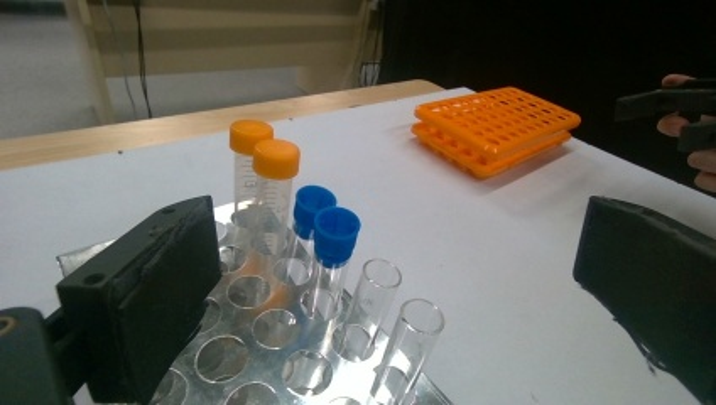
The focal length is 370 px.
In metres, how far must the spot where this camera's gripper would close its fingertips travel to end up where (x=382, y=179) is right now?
0.290

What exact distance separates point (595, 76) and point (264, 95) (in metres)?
1.695

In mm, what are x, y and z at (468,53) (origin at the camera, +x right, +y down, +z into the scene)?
(411, -554, 1351)

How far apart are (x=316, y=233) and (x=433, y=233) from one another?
227mm

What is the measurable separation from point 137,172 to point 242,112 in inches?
8.17

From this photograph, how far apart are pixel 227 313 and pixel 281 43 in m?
1.696

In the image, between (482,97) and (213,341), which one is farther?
(482,97)

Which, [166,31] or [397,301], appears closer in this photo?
[397,301]

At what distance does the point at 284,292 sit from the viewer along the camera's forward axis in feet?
0.561

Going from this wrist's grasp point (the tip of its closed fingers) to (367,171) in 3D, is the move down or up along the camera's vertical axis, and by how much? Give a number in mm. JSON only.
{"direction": "up", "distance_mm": 37}

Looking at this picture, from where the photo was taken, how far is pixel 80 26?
1.246m

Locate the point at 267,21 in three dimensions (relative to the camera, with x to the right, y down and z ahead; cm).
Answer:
(-38.0, -76.9, 154.3)

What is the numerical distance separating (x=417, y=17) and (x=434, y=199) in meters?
1.271

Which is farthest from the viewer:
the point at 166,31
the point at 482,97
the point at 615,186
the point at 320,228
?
the point at 166,31

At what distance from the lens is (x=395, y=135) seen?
0.495 m

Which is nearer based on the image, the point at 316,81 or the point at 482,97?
the point at 482,97

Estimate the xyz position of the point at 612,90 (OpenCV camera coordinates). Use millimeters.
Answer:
(683, -302, 976)

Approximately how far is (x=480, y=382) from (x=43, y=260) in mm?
300

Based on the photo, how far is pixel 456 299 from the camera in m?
0.279

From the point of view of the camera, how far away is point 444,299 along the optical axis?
0.910 feet

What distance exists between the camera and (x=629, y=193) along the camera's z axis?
0.464 meters

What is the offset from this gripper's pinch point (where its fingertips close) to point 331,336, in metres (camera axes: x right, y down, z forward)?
(-0.021, 0.055, 0.045)

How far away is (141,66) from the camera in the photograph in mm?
1336

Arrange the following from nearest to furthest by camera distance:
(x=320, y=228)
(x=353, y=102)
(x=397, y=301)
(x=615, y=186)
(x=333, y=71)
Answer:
(x=320, y=228), (x=397, y=301), (x=615, y=186), (x=353, y=102), (x=333, y=71)

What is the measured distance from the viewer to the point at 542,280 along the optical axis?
1.018 ft

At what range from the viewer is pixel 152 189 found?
12.80 inches

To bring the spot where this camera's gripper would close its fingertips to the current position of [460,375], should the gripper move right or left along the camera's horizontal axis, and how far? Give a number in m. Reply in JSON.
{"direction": "right", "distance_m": 0.054}
